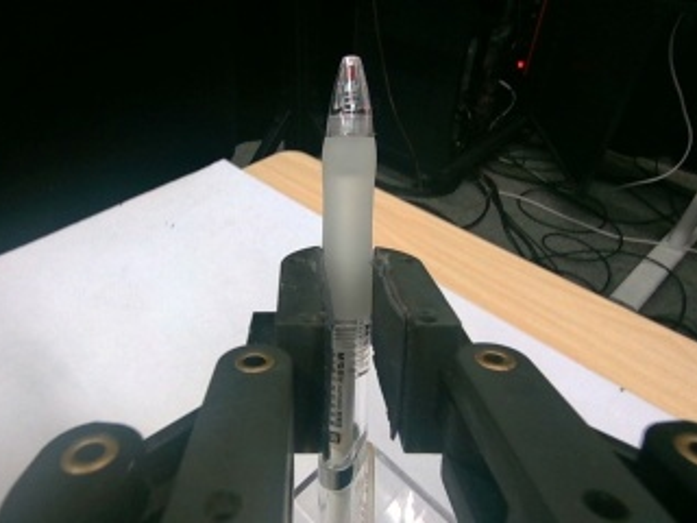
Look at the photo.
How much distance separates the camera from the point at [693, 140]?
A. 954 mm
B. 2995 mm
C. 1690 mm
C

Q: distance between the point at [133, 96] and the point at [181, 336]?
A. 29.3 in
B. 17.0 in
A

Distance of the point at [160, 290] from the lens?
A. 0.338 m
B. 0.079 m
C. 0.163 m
A

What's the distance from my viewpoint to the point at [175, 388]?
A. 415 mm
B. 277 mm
B

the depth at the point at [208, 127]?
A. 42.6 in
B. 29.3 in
A

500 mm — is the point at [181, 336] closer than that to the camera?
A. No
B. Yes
B

